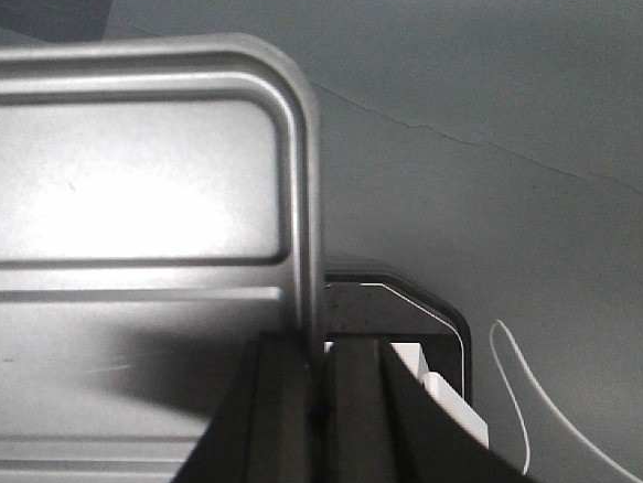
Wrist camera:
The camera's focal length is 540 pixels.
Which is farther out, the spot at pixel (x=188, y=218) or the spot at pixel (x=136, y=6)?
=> the spot at pixel (x=136, y=6)
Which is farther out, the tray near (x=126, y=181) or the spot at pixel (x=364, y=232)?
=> the spot at pixel (x=364, y=232)
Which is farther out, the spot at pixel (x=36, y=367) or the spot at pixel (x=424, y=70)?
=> the spot at pixel (x=424, y=70)
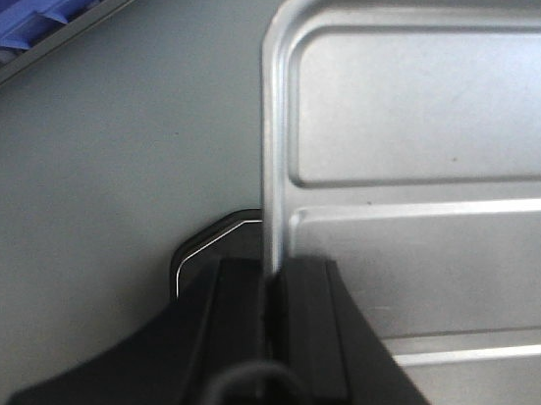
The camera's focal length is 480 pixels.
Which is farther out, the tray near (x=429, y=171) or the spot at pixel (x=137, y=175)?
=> the spot at pixel (x=137, y=175)
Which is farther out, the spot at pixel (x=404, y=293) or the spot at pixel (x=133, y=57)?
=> the spot at pixel (x=133, y=57)
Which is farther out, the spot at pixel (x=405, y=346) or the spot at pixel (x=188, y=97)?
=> the spot at pixel (x=188, y=97)
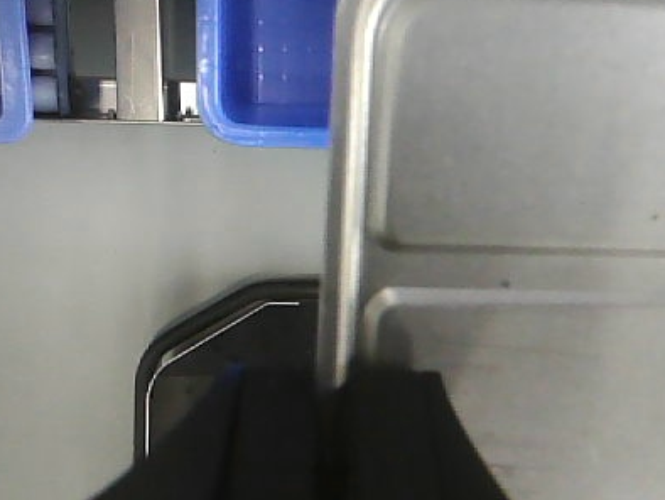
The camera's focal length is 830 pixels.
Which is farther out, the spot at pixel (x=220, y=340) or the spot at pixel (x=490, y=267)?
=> the spot at pixel (x=220, y=340)
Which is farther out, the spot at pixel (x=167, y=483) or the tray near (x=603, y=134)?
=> the tray near (x=603, y=134)
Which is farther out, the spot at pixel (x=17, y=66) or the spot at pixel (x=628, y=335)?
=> the spot at pixel (x=17, y=66)
